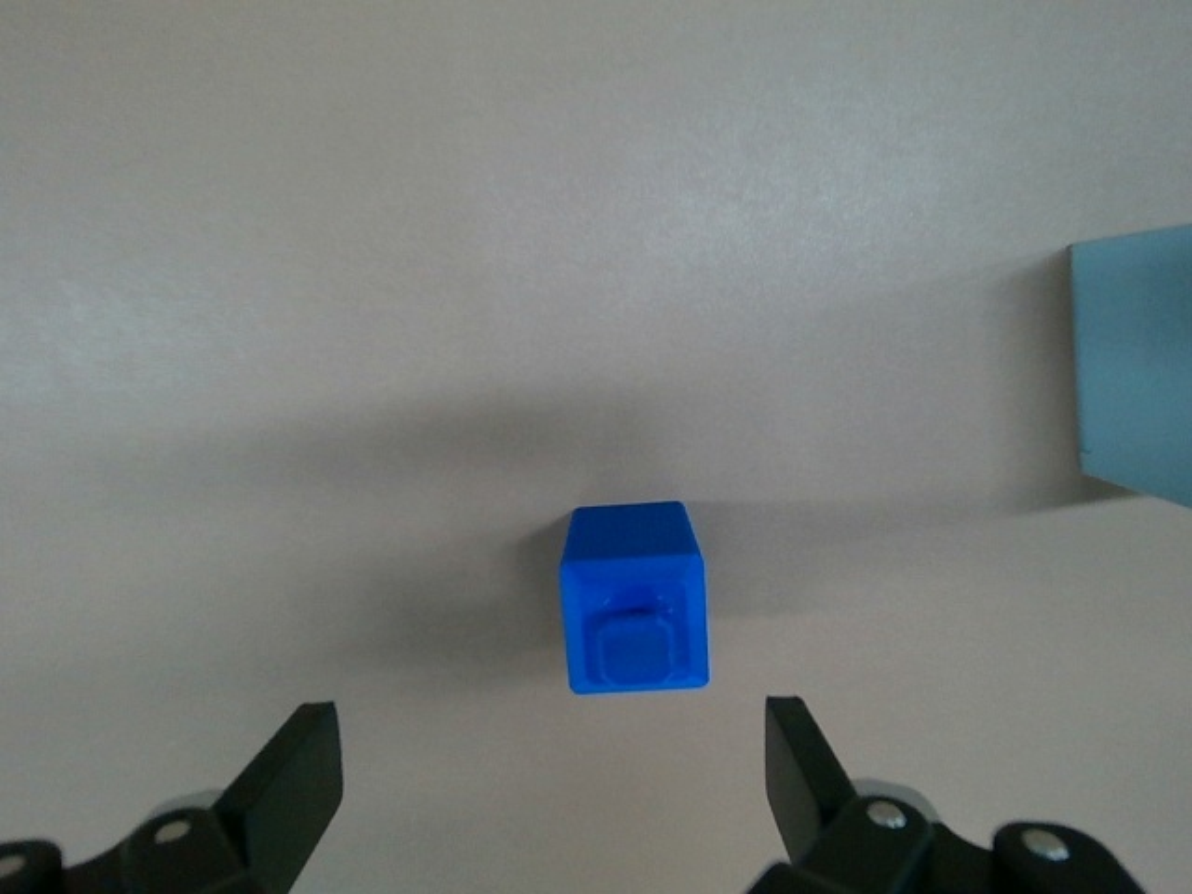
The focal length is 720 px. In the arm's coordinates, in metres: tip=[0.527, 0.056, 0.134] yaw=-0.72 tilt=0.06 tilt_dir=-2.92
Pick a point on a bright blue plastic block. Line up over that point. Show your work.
Bright blue plastic block: pixel (630, 572)
Where the gripper would land: (581, 579)
Error right in the picture ≈ 0.015 m
Error up in the picture ≈ 0.003 m
Picture right, in the arm's axes = (cos(yaw), sin(yaw)) = (cos(-0.72), sin(-0.72)) = (0.752, -0.659)
Picture up, in the arm's axes = (-sin(yaw), cos(yaw)) = (0.659, 0.752)
Move = error right × picture right + error up × picture up = 0.015 × (0.752, -0.659) + 0.003 × (0.659, 0.752) = (0.013, -0.008) m
New position = tip + move = (0.527, 0.056) + (0.013, -0.008) = (0.540, 0.048) m
Distance to move = √(0.013² + (-0.008)²) = 0.015 m
Lined up already (within 0.02 m)? 0.015 < 0.02, so yes
